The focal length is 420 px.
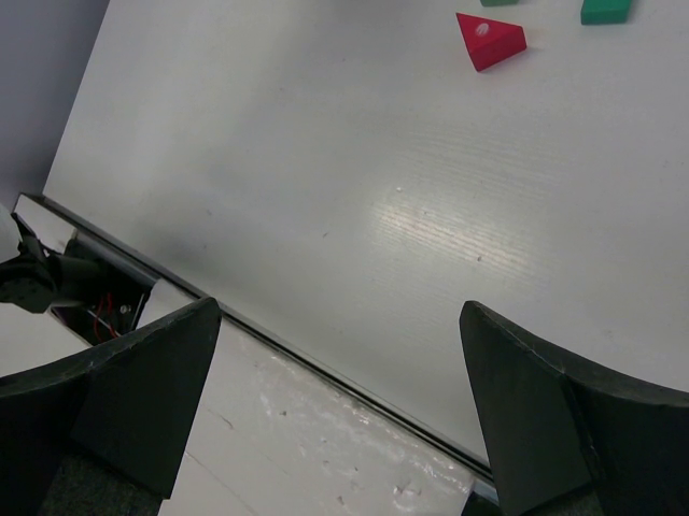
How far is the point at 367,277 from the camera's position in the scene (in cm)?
37.3

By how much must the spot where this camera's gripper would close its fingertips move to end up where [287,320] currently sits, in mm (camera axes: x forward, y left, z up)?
(259, 58, -45)

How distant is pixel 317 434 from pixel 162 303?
0.250 meters

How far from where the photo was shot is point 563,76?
316mm

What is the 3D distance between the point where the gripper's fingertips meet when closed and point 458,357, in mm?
204

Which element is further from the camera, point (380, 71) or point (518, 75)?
point (380, 71)

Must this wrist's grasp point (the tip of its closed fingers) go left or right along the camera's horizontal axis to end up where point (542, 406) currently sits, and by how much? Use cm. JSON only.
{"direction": "right", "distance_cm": 4.3}

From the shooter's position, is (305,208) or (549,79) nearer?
(549,79)

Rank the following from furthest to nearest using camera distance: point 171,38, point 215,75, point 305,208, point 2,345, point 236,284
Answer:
point 2,345 → point 171,38 → point 215,75 → point 236,284 → point 305,208

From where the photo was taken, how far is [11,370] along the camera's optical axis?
642 mm

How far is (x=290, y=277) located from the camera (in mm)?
414

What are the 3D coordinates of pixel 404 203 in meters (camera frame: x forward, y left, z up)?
(0.366, -0.043, 0.044)

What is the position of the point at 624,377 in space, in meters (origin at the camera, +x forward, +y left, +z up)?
(0.080, -0.052, -0.024)

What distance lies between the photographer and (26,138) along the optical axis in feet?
2.240

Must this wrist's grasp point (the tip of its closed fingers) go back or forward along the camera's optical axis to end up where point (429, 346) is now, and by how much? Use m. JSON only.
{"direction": "forward", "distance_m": 0.188}

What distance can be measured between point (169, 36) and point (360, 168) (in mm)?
383

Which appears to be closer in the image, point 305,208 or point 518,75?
point 518,75

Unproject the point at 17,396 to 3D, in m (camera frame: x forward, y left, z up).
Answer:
(0.065, 0.053, -0.022)

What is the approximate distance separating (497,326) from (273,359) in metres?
0.323

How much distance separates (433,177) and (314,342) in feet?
0.595

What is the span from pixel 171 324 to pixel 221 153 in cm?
41.1

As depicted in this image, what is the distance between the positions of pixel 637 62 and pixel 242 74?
0.390 metres

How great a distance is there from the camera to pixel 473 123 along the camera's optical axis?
346 mm

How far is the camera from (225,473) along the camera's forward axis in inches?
16.27

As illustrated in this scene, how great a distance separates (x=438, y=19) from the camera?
0.375 m

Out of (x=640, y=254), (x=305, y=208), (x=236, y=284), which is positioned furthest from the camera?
(x=236, y=284)

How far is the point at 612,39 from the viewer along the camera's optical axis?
0.303m
